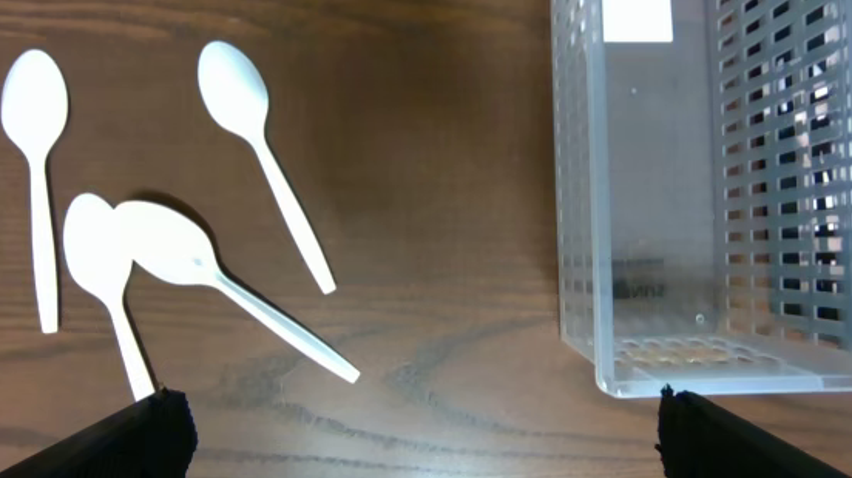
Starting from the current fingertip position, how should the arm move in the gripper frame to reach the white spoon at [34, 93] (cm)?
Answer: left: 22.9 centimeters, up: 2.1 centimeters, forward: 23.2 centimeters
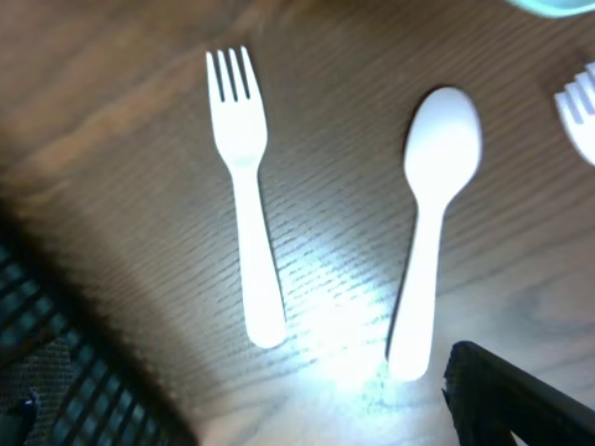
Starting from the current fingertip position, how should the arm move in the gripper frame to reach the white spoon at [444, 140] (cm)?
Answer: right: 8.9 centimeters, up: 2.7 centimeters, forward: 11.8 centimeters
